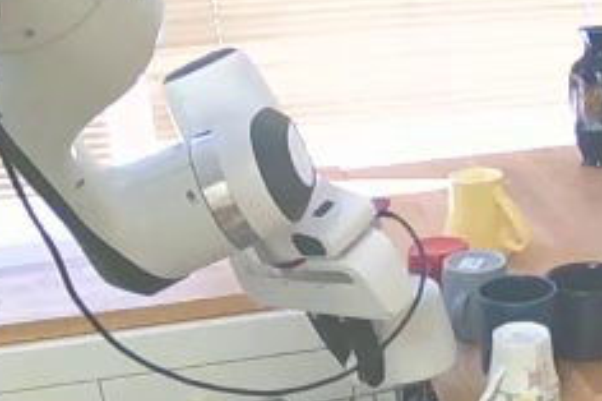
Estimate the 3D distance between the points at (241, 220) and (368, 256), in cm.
13.5
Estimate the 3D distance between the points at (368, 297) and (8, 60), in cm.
36.2
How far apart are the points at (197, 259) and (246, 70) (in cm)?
16.0
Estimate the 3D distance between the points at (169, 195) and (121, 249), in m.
0.068
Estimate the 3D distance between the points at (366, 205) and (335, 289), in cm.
8.5
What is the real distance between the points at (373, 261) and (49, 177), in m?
0.264
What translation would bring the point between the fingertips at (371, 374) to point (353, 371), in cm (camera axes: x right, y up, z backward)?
-1.7, 0.3, 0.8
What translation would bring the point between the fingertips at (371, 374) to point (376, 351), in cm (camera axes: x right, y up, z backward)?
0.7, 2.4, 2.3
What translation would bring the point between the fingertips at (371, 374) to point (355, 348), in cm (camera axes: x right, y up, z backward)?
-1.1, 2.7, 4.0
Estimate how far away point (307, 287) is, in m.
0.919
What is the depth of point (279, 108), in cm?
83.5
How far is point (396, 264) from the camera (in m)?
0.871
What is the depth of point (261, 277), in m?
0.953
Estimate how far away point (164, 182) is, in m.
0.747
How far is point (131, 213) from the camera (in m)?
0.760
